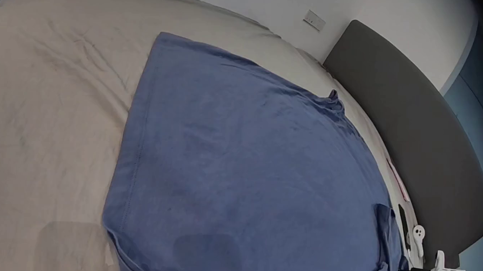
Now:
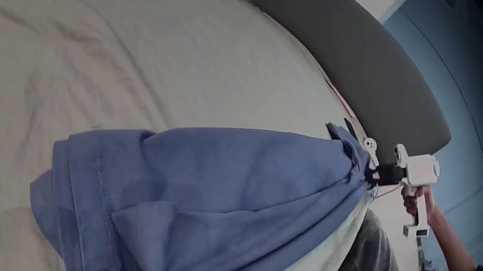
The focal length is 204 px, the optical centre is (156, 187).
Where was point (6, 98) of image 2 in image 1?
[85, 155]
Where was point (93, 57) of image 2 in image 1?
[173, 127]
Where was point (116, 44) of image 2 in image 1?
[196, 115]
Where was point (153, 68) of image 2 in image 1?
[228, 148]
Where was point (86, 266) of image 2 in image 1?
out of view
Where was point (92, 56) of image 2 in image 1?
[173, 125]
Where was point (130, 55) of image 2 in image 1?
[208, 129]
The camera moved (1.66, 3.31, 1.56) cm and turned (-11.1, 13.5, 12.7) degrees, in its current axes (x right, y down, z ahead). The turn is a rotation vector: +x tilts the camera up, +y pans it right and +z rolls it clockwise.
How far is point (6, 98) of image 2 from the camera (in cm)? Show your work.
In image 1: (85, 155)
Lens distortion: too large to triangulate
Depth ≈ 12.9 cm
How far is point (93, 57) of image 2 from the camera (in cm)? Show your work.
In image 1: (173, 127)
Lens distortion: too large to triangulate
Depth ≈ 17.5 cm
